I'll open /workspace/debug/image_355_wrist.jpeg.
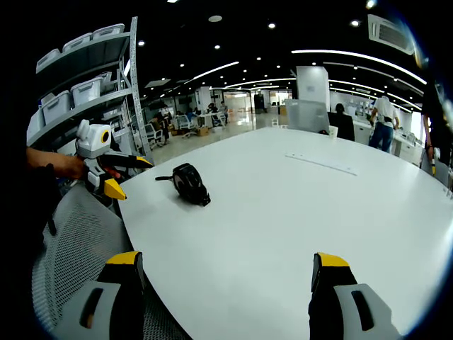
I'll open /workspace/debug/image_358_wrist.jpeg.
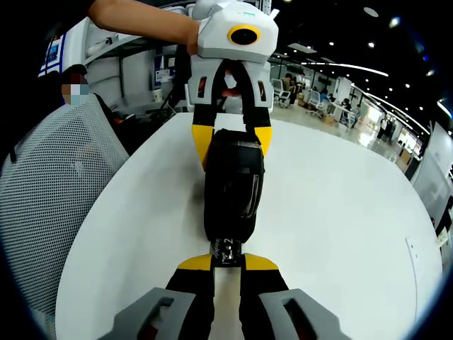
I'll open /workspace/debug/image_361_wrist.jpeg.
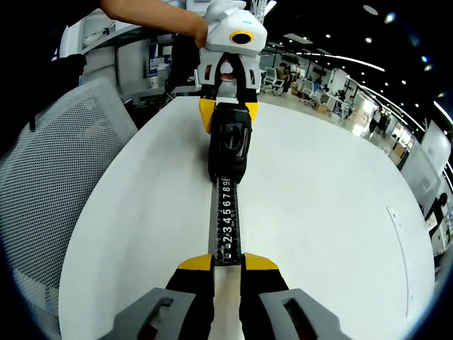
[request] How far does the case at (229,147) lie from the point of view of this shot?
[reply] ~6.5 in.
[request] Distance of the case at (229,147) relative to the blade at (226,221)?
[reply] ~3.2 in.
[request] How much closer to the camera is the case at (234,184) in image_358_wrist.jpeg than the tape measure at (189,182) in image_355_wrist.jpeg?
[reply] 8.5 in.
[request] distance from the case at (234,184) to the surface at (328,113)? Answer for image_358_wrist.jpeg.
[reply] ~182.8 in.
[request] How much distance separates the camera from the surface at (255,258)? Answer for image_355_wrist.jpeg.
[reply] ~8.0 in.
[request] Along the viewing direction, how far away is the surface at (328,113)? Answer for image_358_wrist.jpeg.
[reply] ~128.0 in.
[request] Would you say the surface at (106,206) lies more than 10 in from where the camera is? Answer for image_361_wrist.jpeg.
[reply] No.
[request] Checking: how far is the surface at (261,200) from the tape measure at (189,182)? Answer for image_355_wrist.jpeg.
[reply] ~6.5 in.
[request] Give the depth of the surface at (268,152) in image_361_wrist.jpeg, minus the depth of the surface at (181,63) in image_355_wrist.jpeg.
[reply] -113.8 in.
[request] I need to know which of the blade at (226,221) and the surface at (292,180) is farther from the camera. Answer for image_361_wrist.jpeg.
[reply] The surface at (292,180).
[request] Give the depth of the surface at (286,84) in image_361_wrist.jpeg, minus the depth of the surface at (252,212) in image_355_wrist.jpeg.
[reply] 125.6 in.
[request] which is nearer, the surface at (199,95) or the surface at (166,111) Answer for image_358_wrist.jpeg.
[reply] The surface at (199,95).
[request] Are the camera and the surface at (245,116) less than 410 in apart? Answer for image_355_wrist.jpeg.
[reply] Yes.
